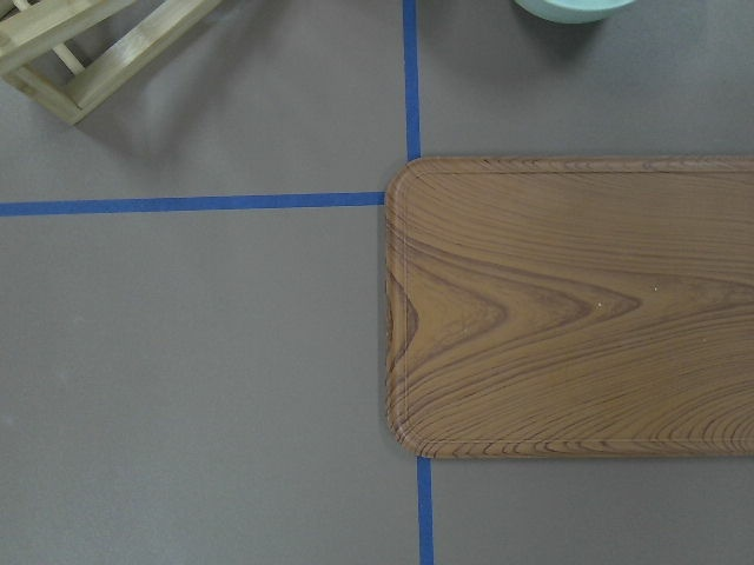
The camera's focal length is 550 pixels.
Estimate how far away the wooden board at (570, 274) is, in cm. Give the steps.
True size: about 21.3 cm
Edges: (570, 159), (570, 454)
Apparent size = 454 - 159 = 295 px
Distance = focal length * true size / apparent size = 550 * 21.3 / 295 = 39.7 cm
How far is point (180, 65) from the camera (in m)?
0.416
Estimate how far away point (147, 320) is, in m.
0.405
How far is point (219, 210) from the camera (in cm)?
41.0
